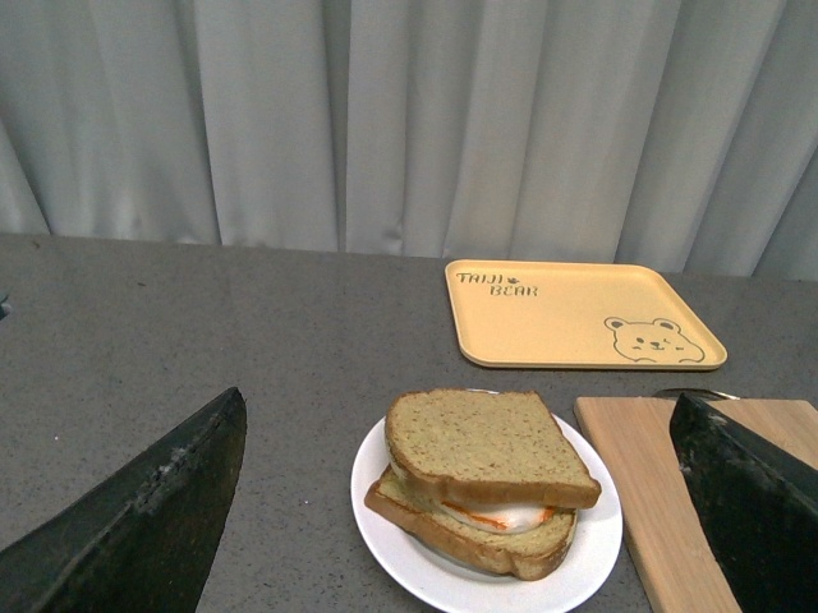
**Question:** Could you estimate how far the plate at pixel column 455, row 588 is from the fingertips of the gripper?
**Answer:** Approx. 26.9 centimeters

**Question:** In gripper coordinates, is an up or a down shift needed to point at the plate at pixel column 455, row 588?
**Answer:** Down

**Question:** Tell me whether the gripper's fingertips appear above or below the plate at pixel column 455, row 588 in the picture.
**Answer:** Above

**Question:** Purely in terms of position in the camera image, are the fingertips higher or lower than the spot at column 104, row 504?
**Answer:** Higher

